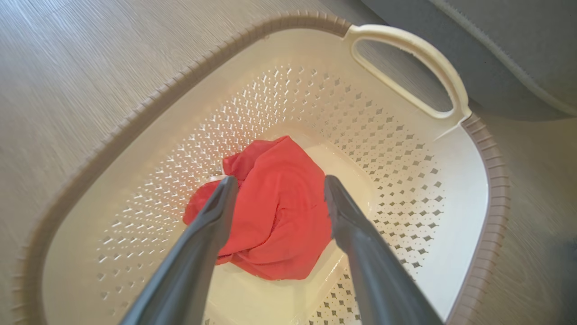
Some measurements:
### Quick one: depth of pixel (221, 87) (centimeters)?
Approximately 17.7 centimeters.

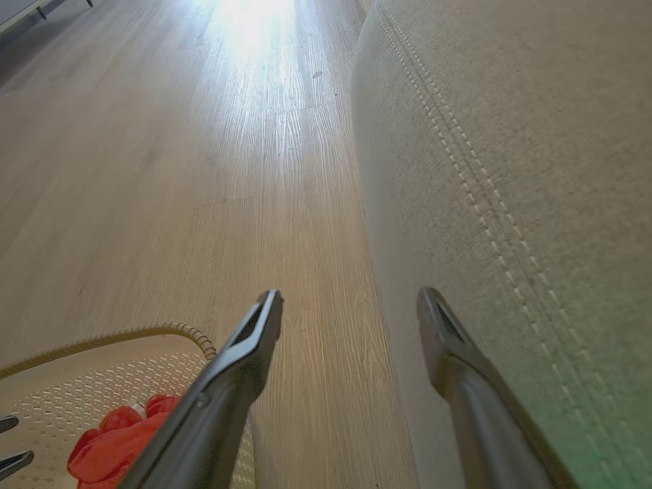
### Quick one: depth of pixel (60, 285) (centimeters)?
Approximately 61.7 centimeters.

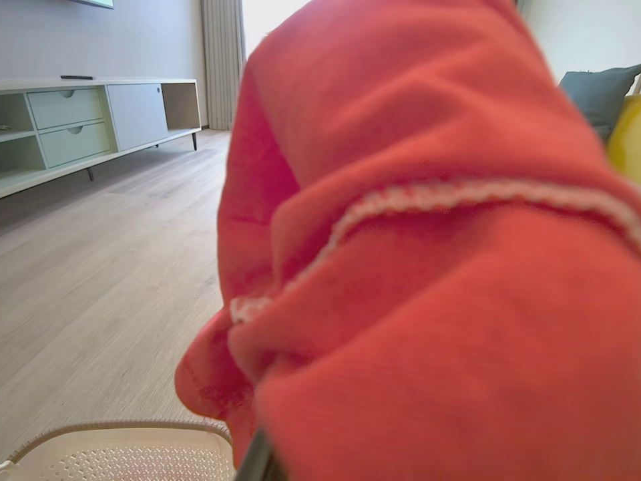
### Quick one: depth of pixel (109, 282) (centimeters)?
Approximately 100.9 centimeters.

